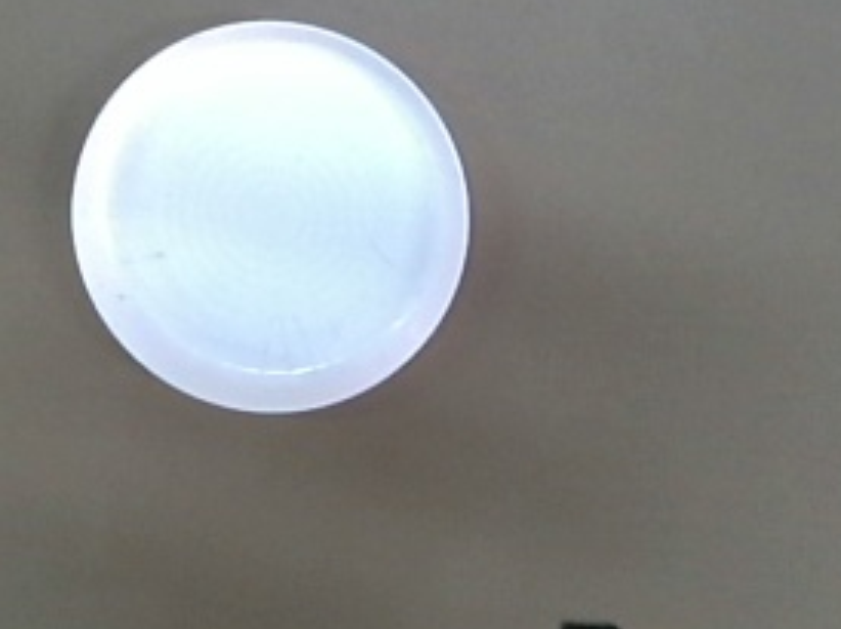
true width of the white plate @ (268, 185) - 19 cm
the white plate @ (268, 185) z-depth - 56 cm
